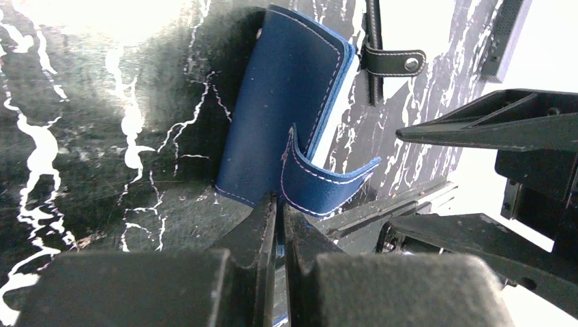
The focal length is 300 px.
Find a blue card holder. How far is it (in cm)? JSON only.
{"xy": [302, 66], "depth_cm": 13.7}
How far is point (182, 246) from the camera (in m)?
0.171
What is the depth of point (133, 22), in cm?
11.8
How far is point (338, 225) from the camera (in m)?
0.320
